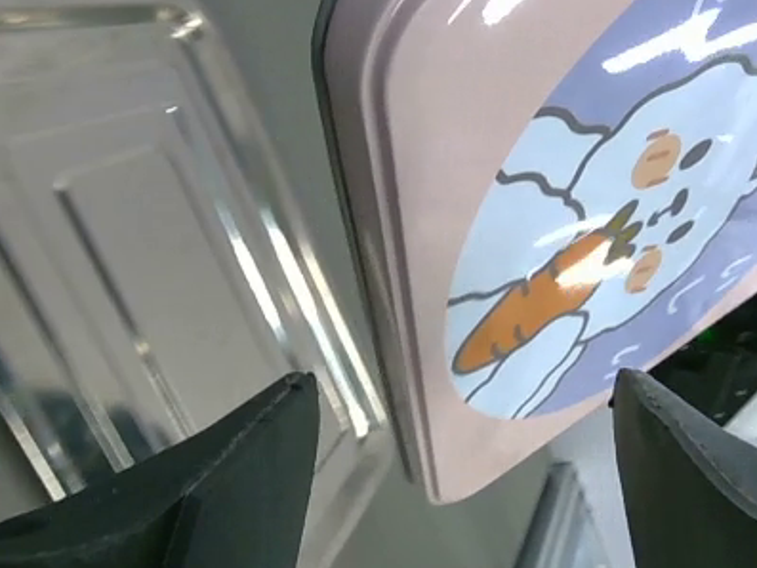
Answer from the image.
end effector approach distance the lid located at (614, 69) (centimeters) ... 3.2
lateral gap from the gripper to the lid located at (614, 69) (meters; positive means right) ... 0.026
